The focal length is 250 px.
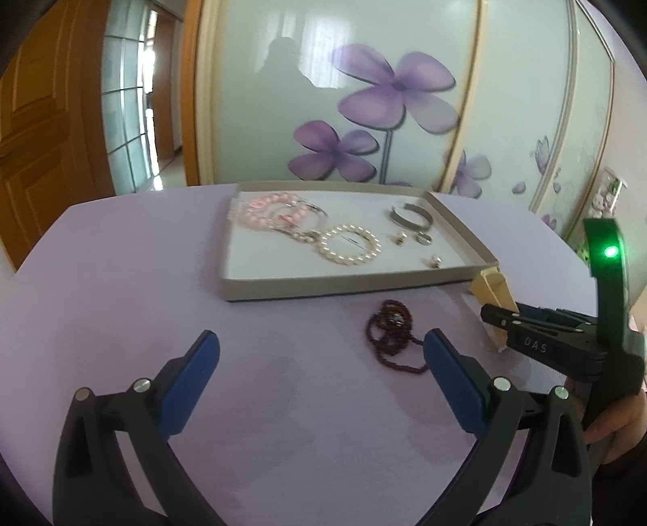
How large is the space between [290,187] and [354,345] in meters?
0.242

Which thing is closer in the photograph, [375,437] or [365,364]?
[375,437]

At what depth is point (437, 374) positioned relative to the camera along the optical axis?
3.54 inches

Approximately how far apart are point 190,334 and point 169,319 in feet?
0.087

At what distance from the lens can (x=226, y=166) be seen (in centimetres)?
65.7

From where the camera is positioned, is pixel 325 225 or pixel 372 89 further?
pixel 372 89

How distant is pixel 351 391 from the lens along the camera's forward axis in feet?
0.493

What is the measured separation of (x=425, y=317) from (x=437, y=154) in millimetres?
761

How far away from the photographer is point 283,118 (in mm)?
601

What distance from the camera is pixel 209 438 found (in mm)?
111

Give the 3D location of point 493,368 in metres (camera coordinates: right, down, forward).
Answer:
(0.150, 0.093, 0.167)

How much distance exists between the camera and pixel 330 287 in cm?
20.4

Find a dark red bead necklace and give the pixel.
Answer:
[389, 335]

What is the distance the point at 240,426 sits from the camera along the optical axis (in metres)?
0.122

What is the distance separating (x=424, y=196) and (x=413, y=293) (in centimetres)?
22.3

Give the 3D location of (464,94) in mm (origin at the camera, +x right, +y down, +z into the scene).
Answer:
(482, -577, 601)

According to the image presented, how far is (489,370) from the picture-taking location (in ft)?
0.543

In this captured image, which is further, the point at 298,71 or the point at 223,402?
the point at 298,71
